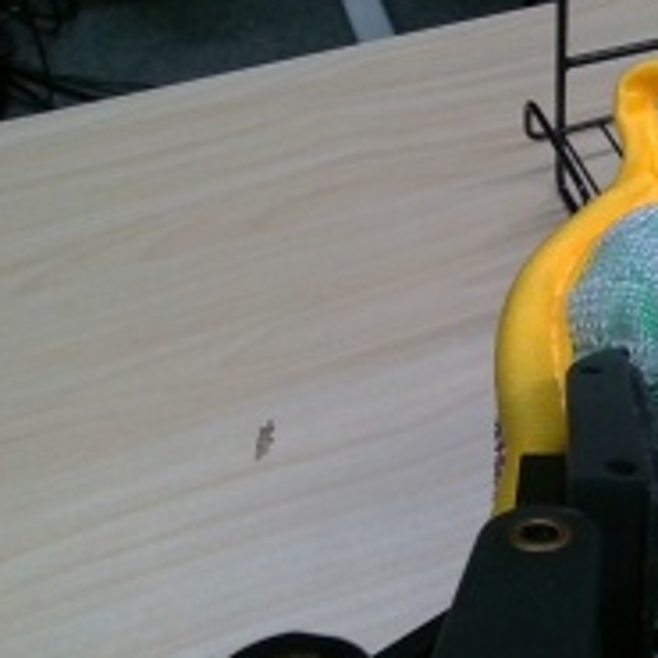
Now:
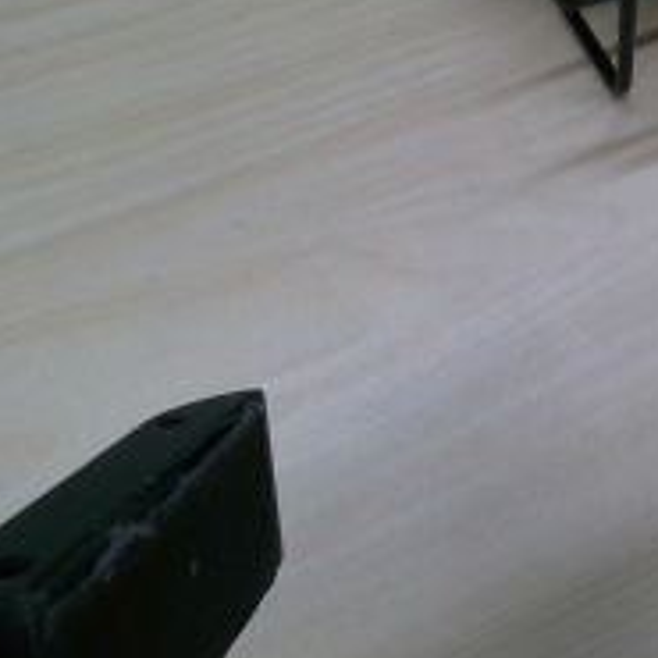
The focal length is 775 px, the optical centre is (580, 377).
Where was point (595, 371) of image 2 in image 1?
out of view
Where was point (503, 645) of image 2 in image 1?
out of view
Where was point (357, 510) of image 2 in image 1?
out of view
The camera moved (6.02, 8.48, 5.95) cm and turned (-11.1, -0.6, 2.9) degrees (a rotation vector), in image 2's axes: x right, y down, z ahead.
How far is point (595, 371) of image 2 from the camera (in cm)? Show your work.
Same point in image 1: out of view, so can't triangulate
Estimated depth ~ 17.7 cm
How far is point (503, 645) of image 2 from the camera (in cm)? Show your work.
Same point in image 1: out of view, so can't triangulate
Estimated depth ~ 15.5 cm
